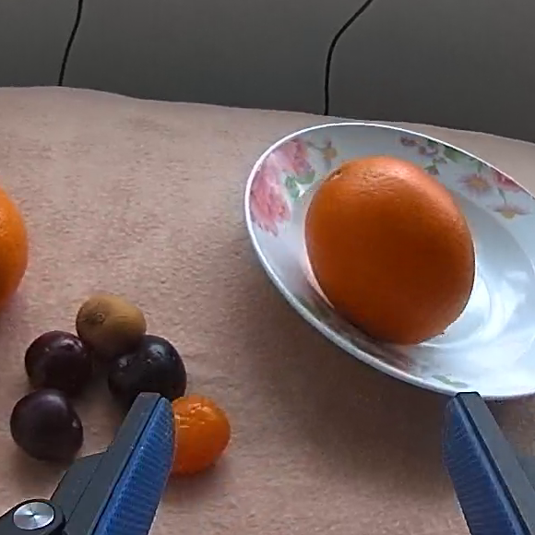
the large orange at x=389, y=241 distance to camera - 20.2 cm.
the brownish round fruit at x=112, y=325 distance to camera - 19.0 cm.
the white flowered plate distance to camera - 24.2 cm.
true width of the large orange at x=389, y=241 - 7.4 cm.
